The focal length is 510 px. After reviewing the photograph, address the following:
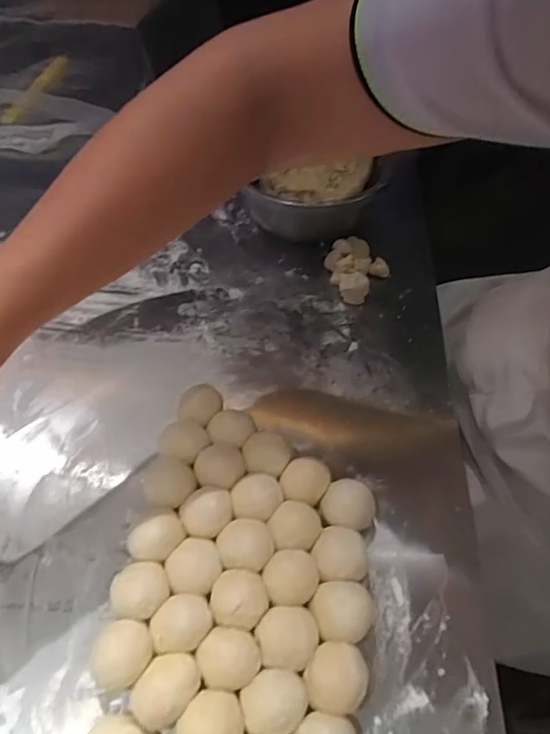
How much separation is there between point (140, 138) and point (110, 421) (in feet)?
0.920

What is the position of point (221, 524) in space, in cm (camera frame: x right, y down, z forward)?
(-4.2, 12.3, 39.6)

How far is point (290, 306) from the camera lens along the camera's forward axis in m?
0.583

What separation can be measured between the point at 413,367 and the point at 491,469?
13.1 centimetres

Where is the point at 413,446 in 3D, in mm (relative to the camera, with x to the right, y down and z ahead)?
(130, 75, 476)

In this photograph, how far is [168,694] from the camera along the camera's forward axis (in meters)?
0.324

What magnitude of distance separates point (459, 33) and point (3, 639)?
484 millimetres

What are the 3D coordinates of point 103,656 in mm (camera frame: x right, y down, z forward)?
(-115, 194, 341)

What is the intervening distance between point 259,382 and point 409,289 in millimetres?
219

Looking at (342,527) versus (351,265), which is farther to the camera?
(351,265)

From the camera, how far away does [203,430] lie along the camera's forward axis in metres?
0.444

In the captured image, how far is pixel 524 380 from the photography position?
0.480 meters

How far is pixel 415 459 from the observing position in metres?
0.469

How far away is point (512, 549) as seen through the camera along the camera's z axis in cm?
50.1

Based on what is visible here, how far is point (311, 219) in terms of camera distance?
60.9cm

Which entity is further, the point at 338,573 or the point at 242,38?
the point at 338,573

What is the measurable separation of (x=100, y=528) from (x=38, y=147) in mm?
601

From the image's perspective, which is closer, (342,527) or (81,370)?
(342,527)

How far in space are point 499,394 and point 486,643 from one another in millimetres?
245

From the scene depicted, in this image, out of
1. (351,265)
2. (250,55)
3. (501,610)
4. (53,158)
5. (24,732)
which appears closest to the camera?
(250,55)

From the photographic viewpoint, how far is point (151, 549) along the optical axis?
381mm

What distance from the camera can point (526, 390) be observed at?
0.475 m

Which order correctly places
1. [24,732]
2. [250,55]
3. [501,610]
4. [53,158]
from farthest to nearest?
[53,158] → [501,610] → [24,732] → [250,55]
